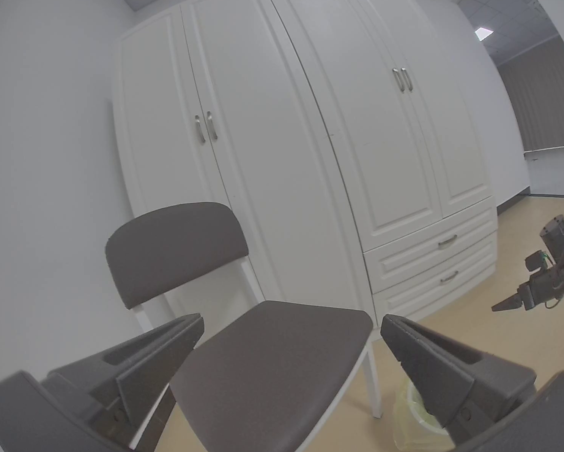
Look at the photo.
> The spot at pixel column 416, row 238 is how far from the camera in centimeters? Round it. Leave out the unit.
68
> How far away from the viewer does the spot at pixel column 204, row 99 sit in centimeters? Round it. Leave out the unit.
62
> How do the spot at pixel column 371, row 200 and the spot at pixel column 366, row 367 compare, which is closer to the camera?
spot at pixel column 366, row 367
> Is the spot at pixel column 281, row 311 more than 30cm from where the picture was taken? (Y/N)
Y
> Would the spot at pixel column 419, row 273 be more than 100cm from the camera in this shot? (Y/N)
N
